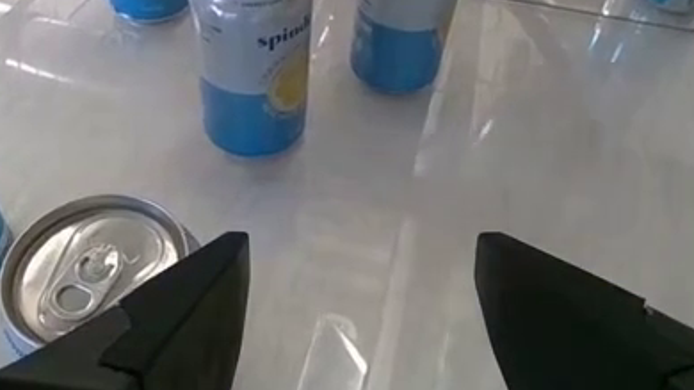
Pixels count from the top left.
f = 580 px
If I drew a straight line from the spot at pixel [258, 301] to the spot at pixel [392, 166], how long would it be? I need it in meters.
~0.126 m
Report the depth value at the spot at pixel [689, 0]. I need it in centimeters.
~50.4 cm
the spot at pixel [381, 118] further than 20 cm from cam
Yes
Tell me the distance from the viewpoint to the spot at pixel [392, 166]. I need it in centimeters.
~37.3 cm
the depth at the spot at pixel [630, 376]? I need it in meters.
~0.066 m
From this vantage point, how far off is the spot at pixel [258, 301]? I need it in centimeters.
~30.5 cm
